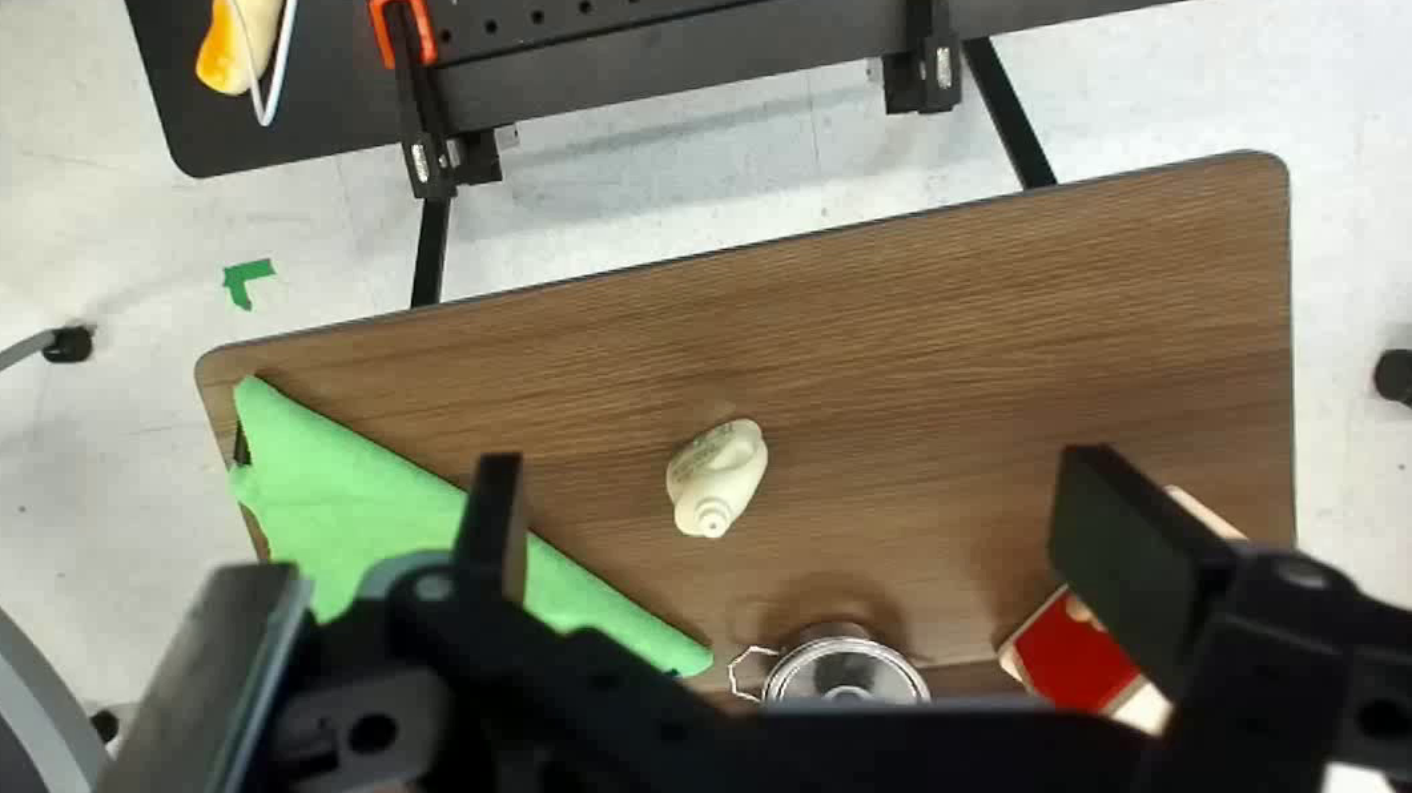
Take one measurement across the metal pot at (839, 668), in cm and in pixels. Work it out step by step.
True span ≈ 11.3 cm
Edge pixels: (732, 660), (911, 663)
Span in the image = sqrt((911 - 732)^2 + (663 - 660)^2) = 179 px
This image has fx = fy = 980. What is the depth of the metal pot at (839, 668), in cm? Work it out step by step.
Depth = focal length * true span / span in the image = 980 * 11.3 / 179 = 61.9 cm
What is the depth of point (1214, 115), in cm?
115.9
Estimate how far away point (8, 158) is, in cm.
139.9
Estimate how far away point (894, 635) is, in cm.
61.3
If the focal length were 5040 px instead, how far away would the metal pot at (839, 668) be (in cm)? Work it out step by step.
Depth = focal length * true span / span in the image = 5040 * 11.3 / 179 = 318.2 cm
